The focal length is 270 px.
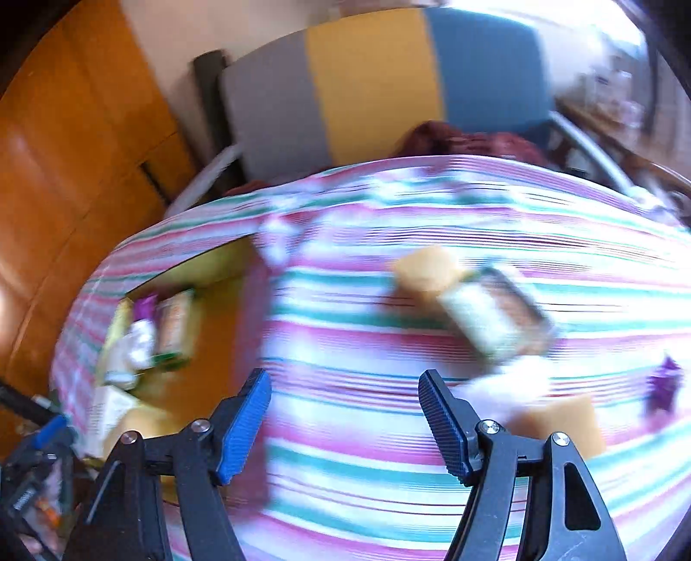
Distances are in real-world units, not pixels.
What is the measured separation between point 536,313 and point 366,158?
78.6 cm

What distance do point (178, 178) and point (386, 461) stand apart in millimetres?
1476

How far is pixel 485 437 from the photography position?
0.067 metres

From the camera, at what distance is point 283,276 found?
30.0cm

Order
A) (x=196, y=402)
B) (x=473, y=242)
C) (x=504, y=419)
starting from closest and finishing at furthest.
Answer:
1. (x=504, y=419)
2. (x=196, y=402)
3. (x=473, y=242)

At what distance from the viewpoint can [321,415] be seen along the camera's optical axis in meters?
0.206

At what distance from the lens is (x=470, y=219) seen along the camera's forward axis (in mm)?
293

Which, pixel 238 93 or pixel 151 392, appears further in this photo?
pixel 238 93

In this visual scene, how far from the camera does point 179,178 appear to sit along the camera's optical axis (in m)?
1.075

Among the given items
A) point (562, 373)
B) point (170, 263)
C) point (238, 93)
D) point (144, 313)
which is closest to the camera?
point (562, 373)

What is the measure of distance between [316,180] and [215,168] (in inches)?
21.97

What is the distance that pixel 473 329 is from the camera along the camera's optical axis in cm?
19.0

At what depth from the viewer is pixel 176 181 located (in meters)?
1.063

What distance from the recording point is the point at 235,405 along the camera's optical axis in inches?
3.31

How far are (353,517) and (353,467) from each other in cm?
4.3

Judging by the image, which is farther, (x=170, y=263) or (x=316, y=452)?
(x=170, y=263)

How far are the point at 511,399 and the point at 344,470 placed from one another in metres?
0.134

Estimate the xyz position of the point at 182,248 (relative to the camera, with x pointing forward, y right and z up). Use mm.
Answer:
(438, -313, 104)

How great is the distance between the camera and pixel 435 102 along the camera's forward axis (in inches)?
23.32

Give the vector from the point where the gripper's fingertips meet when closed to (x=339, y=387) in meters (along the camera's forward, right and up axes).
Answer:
(0.088, -0.005, -0.036)

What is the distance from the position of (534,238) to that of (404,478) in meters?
0.294

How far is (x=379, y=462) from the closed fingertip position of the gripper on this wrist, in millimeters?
101

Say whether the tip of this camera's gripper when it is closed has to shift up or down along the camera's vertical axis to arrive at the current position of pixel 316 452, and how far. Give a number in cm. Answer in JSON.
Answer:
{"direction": "down", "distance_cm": 8.4}

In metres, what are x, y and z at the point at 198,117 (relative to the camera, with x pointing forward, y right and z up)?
(0.989, -0.767, 0.972)

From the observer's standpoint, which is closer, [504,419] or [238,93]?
[504,419]

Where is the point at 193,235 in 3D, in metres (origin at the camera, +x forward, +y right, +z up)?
(0.452, -0.296, 0.131)

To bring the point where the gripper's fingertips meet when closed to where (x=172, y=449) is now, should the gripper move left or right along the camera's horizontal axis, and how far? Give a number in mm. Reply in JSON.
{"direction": "left", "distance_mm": 52}
